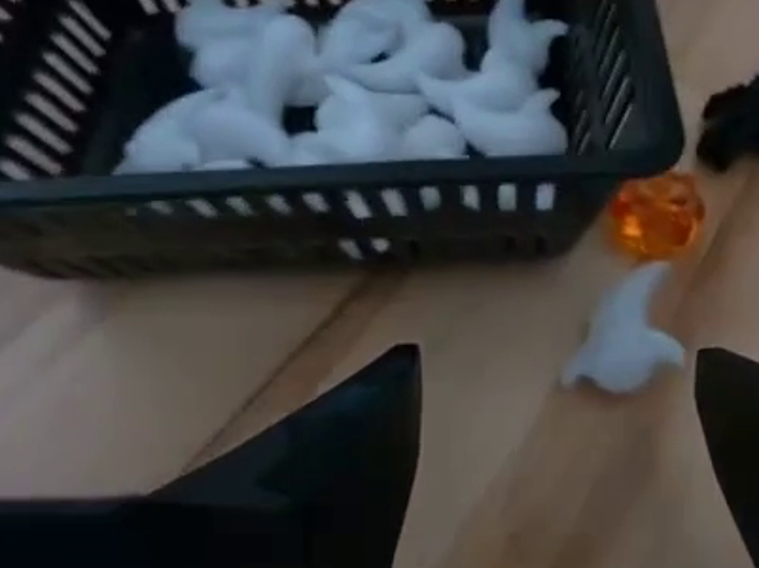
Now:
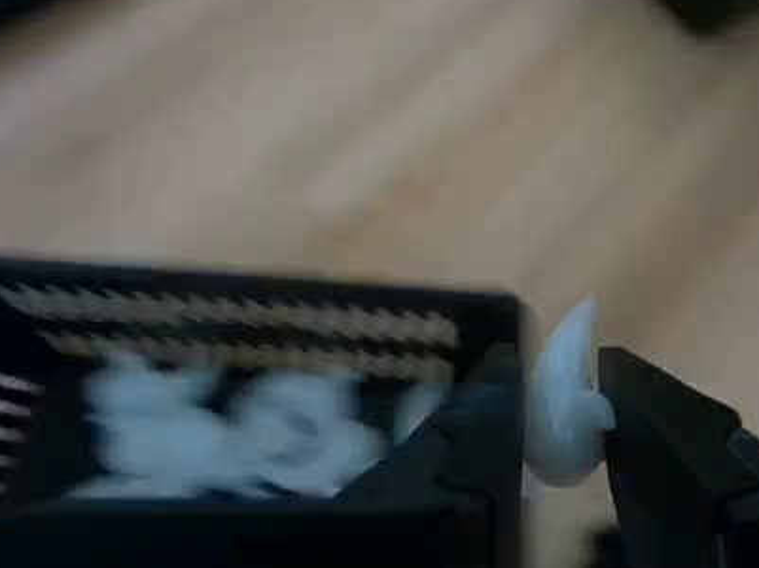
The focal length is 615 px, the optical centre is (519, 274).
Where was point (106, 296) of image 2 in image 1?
out of view
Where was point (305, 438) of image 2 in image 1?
[389, 38]
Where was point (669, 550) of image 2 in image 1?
on the gripper
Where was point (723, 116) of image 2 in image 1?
out of view
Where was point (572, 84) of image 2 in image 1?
out of view
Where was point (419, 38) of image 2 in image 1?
out of view
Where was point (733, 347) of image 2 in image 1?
out of view
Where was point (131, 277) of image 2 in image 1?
out of view
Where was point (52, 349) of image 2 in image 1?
out of view
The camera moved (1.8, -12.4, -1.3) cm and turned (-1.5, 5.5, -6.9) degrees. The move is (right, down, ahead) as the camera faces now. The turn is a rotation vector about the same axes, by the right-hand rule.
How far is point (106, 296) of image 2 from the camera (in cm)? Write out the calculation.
Same point in image 1: out of view, so can't triangulate
Depth ≈ 15.6 cm
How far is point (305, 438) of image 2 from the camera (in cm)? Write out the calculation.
Same point in image 1: (389, 38)
Lens distortion: small
Corrected for the turn = (389, 38) rotated by (1.5, -5.5, 6.9) degrees = (356, -4)
Parallax in y = -4 - 438 = -442 px
Pixels from centre = -4 - 274 = -278 px
Depth = (focal length * move down - pixels from centre * move ahead) / parallax = (615 * (-12.4) - (-278) * (-1.3)) / (-442) = (-7626 - 361.4) / (-442) = -7987.4 / (-442) = 18.1 cm
